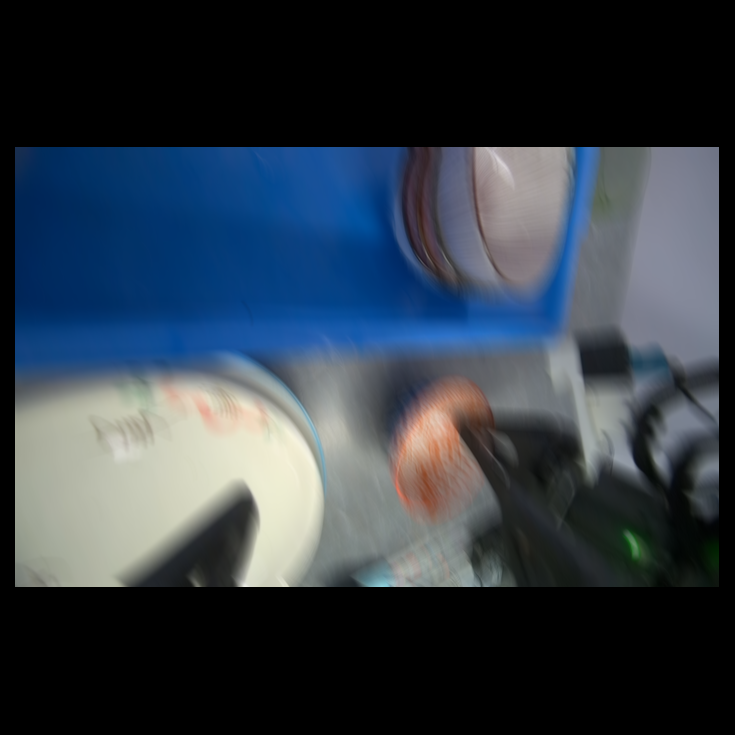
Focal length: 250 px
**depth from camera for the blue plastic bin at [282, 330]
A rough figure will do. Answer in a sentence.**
The distance between the camera and the blue plastic bin at [282, 330] comes out to 11 cm.

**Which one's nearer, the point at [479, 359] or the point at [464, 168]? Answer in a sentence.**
Between the point at [479, 359] and the point at [464, 168], the lens is nearest to the point at [464, 168].

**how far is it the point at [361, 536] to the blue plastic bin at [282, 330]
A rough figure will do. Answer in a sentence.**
The actual distance between the point at [361, 536] and the blue plastic bin at [282, 330] is close to 26 cm.

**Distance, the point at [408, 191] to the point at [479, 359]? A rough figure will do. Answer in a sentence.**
The straight-line distance between the point at [408, 191] and the point at [479, 359] is 21 cm.

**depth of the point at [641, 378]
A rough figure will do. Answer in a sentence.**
From the lens, the point at [641, 378] is about 16 cm away.

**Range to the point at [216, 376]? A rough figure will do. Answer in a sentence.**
Along the camera's viewing axis, the point at [216, 376] is 15 cm out.

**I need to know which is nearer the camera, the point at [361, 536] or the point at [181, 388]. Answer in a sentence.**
From the camera's viewpoint, the closer of the point at [361, 536] and the point at [181, 388] is the point at [181, 388].

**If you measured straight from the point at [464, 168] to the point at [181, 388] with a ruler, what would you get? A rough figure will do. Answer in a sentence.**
As the crow flies, the point at [464, 168] to the point at [181, 388] is 18 cm.

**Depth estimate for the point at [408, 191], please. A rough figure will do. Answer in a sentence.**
Judging by eye, the point at [408, 191] is 16 cm from the camera.

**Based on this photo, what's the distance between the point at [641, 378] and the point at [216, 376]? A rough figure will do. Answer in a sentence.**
The point at [641, 378] and the point at [216, 376] sit about 26 cm from each other.

